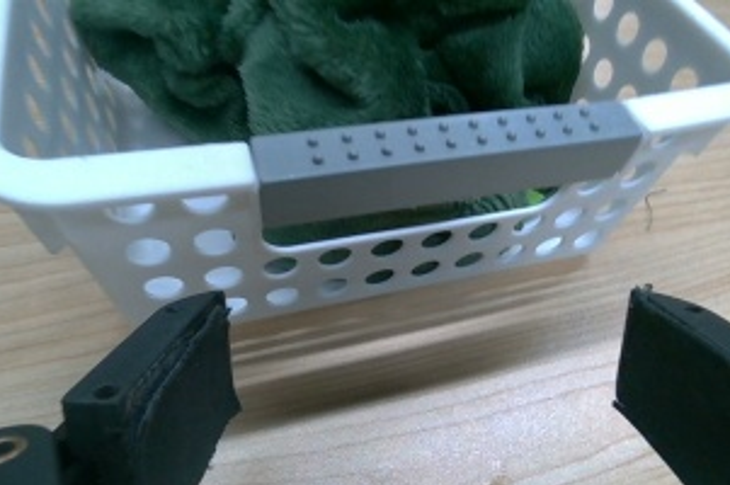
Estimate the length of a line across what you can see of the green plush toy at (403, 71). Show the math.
Actual span ≈ 15.2 cm
Opposite edges: (110, 71), (578, 71)
Span in the image = 578 - 110 = 468 px
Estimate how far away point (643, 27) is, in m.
0.152
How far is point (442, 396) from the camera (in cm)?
15.3
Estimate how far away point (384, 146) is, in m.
0.097
